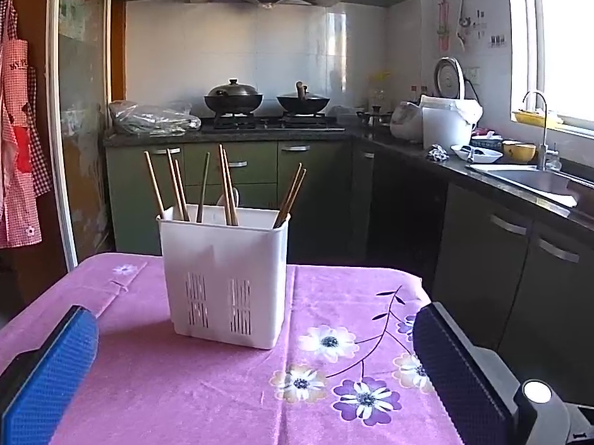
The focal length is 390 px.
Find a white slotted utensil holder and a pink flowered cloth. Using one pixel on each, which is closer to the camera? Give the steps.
White slotted utensil holder: pixel (226, 280), depth ≈ 42.7 cm
Pink flowered cloth: pixel (229, 444), depth ≈ 30.6 cm
Depths: 30.6 < 42.7
Answer: pink flowered cloth
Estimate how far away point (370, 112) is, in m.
2.34
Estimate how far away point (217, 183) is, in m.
1.99
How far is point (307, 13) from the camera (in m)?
2.29
